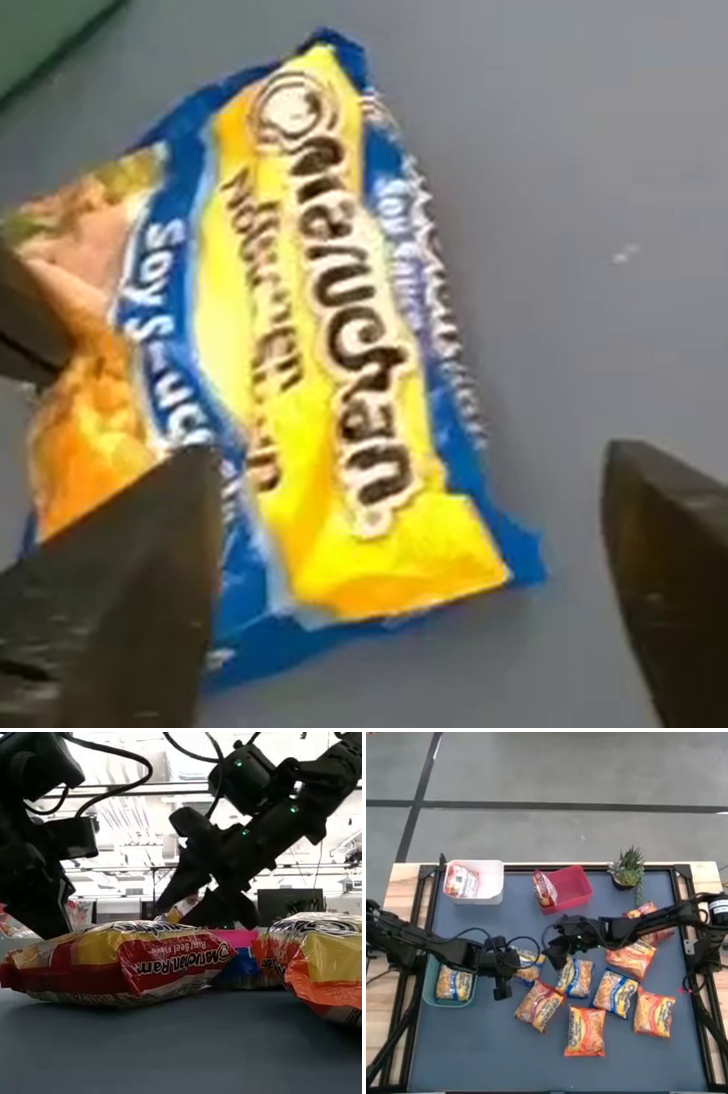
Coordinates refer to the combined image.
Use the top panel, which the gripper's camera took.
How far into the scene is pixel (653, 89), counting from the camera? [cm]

The camera is 19.4 cm from pixel (653, 89).

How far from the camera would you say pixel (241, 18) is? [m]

That's 0.259 m.

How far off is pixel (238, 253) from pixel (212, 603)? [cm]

Just about 10.5 cm.

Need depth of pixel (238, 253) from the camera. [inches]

It's about 7.5 in away.

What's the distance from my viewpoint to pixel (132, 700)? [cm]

The camera is 7.3 cm from pixel (132, 700).

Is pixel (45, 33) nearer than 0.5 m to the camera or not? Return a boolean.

true

